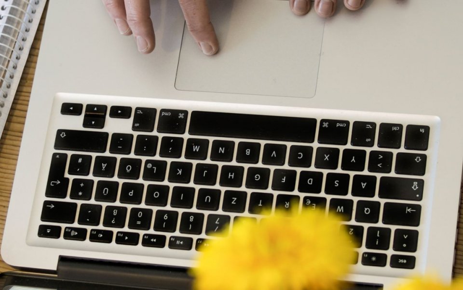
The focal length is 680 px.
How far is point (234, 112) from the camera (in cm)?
50.6
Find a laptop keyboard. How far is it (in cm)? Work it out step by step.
Pixel: (230, 176)
Opposite edges: (42, 173), (430, 179)
Span in pixels = √((430 − 42)² + (179 − 173)²) = 388 px
True span ≈ 28.0 cm
Distance from the camera = focal length × true span ÷ span in pixels = 680 × 28.0 ÷ 388 = 49.1 cm
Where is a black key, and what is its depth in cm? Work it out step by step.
Pixel: (253, 126)
Opposite edges: (190, 123), (315, 130)
Span in pixels = √((315 − 190)² + (130 − 123)²) = 125 px
True span ≈ 9.1 cm
Distance from the camera = focal length × true span ÷ span in pixels = 680 × 9.1 ÷ 125 = 49.5 cm
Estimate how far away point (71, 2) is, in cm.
53.6
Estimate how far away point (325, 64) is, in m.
0.50
